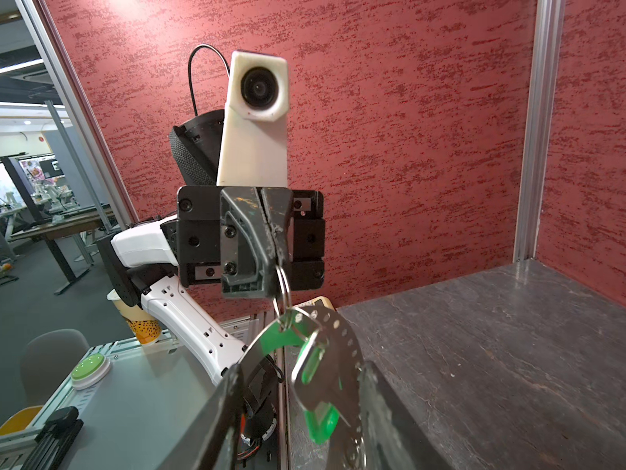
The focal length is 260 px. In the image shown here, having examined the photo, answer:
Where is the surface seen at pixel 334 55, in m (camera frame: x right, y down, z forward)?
(0.045, -0.365, 0.568)

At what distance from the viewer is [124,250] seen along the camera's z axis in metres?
0.40

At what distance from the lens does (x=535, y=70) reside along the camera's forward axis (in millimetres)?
629

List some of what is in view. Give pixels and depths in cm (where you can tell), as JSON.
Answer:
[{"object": "metal ring", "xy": [283, 280]}, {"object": "cup", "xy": [138, 321], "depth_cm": 70.1}]

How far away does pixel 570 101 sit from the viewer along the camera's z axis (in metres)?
0.61

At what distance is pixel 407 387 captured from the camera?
0.51 m

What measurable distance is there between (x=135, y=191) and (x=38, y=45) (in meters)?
0.29

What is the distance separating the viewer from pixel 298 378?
97 mm

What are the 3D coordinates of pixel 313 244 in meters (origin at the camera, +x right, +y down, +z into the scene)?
(0.000, 0.006, 0.196)

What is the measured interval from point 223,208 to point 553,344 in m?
0.67

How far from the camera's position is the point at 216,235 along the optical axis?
0.17 metres

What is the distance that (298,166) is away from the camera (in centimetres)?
64.1

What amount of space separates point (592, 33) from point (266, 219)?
785 millimetres

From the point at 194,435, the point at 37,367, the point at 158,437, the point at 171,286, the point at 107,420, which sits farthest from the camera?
the point at 37,367

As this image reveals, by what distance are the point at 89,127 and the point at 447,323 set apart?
879mm

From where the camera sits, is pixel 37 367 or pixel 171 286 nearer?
pixel 171 286

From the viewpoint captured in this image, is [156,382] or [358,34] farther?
[156,382]

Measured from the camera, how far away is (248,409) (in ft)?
1.31
